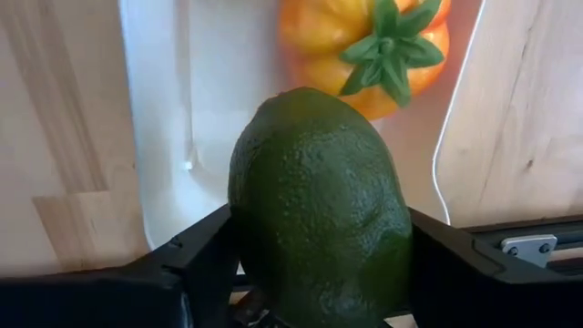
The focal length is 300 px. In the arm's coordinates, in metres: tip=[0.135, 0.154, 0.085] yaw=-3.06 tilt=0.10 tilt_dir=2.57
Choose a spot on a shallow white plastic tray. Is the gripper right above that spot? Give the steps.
Shallow white plastic tray: at (205, 72)
Spot straight below the gripper: (317, 214)
Gap right in the image ≈ -0.052 m
Gap up in the image ≈ 0.039 m
Image right, in the arm's axes = (cos(yaw), sin(yaw)) = (cos(-3.06), sin(-3.06)) = (-0.997, -0.082)
Image up, in the arm's axes = (-sin(yaw), cos(yaw)) = (0.082, -0.997)
Move = gap right × image right + gap up × image up = -0.052 × (-0.997, -0.082) + 0.039 × (0.082, -0.997) = (0.055, -0.035) m
New position = tip + move = (0.135, 0.154) + (0.055, -0.035) = (0.190, 0.119) m
Distance to move = √(0.055² + (-0.035)²) = 0.065 m
Lined up (within 0.02 m)? 0.065 ≥ 0.02, so no
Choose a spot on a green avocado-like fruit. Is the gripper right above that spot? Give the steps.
Green avocado-like fruit: at (321, 212)
Spot straight below the gripper: (317, 214)
Gap right in the image ≈ -0.005 m
Gap up in the image ≈ 0.022 m
Image right, in the arm's axes = (cos(yaw), sin(yaw)) = (cos(-3.06), sin(-3.06)) = (-0.997, -0.082)
Image up, in the arm's axes = (-sin(yaw), cos(yaw)) = (0.082, -0.997)
Move = gap right × image right + gap up × image up = -0.005 × (-0.997, -0.082) + 0.022 × (0.082, -0.997) = (0.007, -0.022) m
New position = tip + move = (0.135, 0.154) + (0.007, -0.022) = (0.142, 0.132) m
Distance to move = √(0.007² + (-0.022)²) = 0.023 m
Lined up (within 0.02 m)? 0.023 ≥ 0.02, so no
